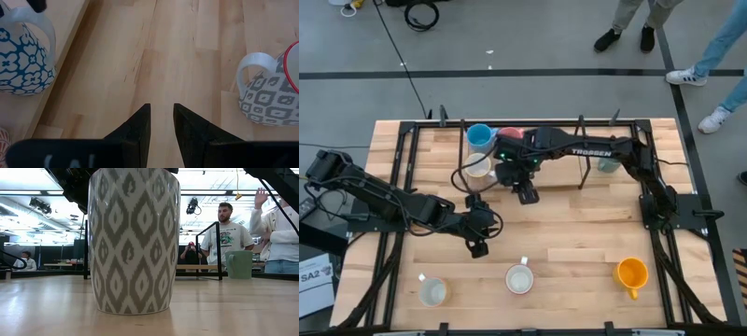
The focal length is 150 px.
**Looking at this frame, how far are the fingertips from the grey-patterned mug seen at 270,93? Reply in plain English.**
My estimate: 136 mm.

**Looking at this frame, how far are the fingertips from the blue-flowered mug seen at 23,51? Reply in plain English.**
My estimate: 163 mm.

